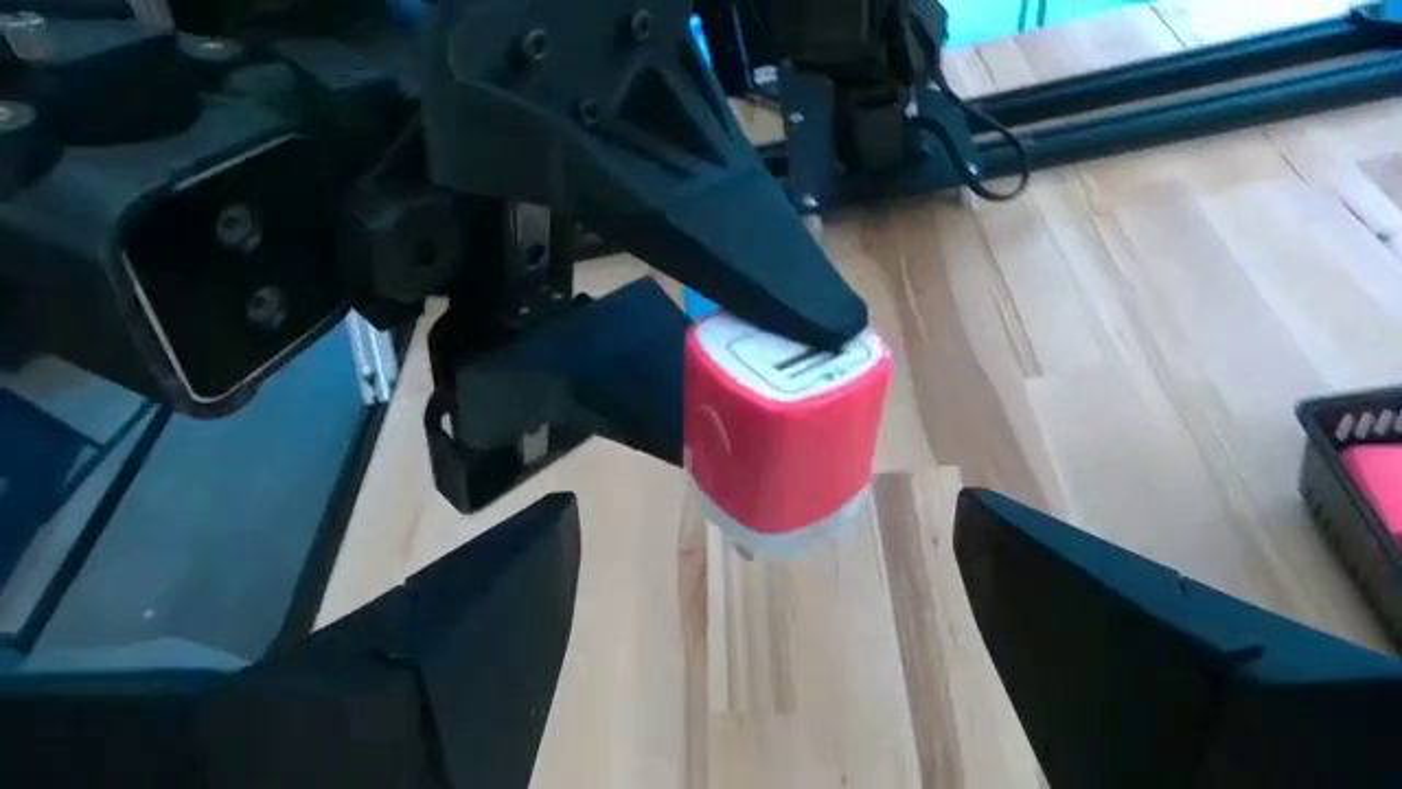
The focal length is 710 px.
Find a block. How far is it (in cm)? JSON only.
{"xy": [783, 417], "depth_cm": 10.7}
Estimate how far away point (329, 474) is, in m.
0.467
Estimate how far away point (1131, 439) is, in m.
0.351
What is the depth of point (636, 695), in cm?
33.1
